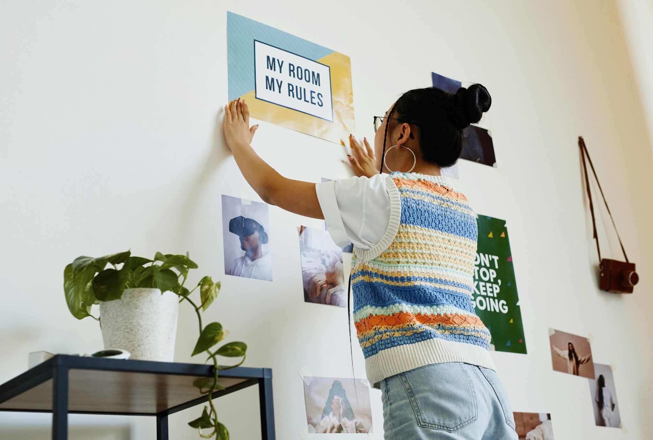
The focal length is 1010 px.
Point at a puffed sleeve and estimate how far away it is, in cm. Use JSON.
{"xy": [361, 211], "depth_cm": 276.6}
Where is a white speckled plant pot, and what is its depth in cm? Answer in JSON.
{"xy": [142, 324], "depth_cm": 244.0}
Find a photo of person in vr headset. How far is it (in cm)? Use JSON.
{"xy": [251, 249], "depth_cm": 313.9}
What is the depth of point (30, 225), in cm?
274.2
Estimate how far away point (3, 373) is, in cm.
259.6
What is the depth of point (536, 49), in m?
4.540
